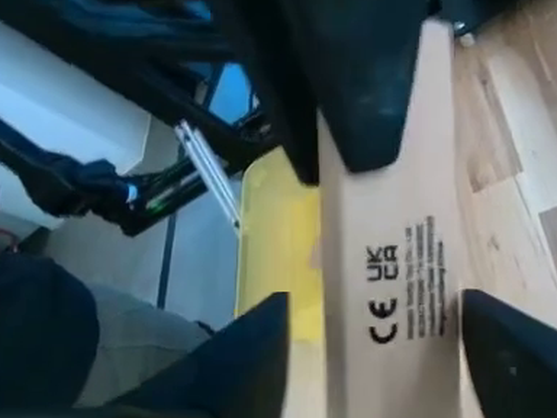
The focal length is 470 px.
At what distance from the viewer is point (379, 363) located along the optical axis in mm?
94

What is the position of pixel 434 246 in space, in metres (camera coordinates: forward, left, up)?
(0.094, -0.032, -0.008)

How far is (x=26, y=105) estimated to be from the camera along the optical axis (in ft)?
9.13

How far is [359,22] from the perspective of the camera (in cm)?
8.6

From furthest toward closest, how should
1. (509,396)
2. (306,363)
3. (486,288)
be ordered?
(306,363)
(486,288)
(509,396)

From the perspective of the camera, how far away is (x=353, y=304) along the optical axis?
92mm

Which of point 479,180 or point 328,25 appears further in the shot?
point 479,180

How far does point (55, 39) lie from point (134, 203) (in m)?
0.33

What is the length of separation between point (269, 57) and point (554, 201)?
0.986 feet

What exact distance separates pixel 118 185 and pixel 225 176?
9.22 inches

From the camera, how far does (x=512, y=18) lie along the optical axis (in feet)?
1.39

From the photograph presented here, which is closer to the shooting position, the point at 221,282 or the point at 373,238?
the point at 373,238

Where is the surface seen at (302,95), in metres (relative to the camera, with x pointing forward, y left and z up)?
(0.108, -0.006, 0.026)

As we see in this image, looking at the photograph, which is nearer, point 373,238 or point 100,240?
point 373,238

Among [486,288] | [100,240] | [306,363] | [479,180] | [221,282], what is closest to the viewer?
[486,288]

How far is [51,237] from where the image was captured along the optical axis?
385.2 centimetres

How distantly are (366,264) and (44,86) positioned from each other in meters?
3.14

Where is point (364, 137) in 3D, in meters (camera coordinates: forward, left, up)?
(0.090, -0.017, 0.014)

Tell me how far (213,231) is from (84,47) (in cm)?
180.0

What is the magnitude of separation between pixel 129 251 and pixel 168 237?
373 millimetres

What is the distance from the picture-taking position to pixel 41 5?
45.6 cm

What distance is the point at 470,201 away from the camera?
0.38 meters

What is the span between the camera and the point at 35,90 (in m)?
2.81
